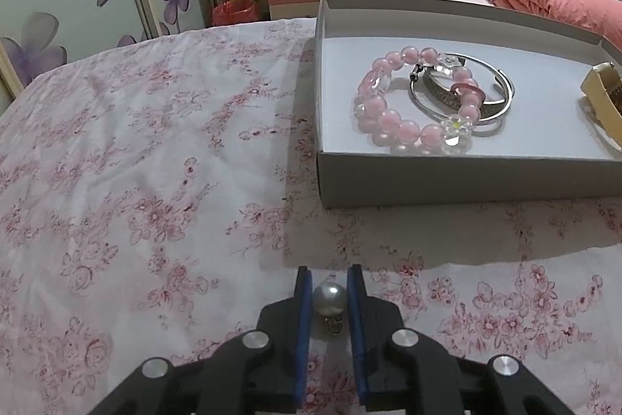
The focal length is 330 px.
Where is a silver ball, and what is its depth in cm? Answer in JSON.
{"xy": [329, 297], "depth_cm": 11.4}
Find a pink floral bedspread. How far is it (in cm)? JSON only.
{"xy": [130, 215], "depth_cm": 15.2}
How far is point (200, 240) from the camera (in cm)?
14.2
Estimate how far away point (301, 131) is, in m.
0.185
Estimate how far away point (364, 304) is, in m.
0.095
